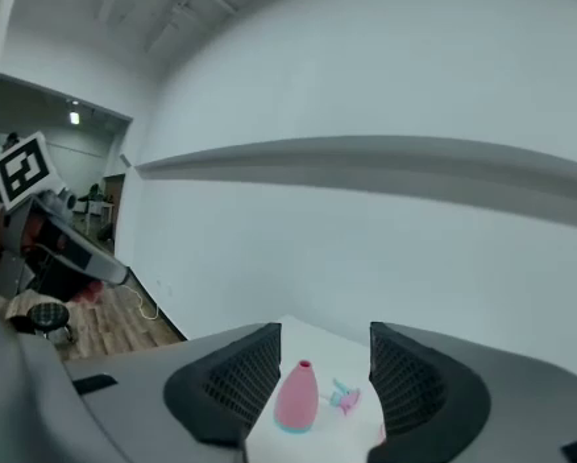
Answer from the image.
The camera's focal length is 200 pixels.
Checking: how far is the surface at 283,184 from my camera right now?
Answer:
98.0 centimeters.
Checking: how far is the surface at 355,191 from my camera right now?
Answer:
75.3 centimeters.
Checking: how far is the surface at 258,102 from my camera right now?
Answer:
93.2 centimeters.
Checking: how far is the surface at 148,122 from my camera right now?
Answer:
235.3 centimeters.
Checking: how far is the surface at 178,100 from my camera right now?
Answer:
169.8 centimeters.
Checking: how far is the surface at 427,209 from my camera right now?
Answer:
58.0 centimeters.
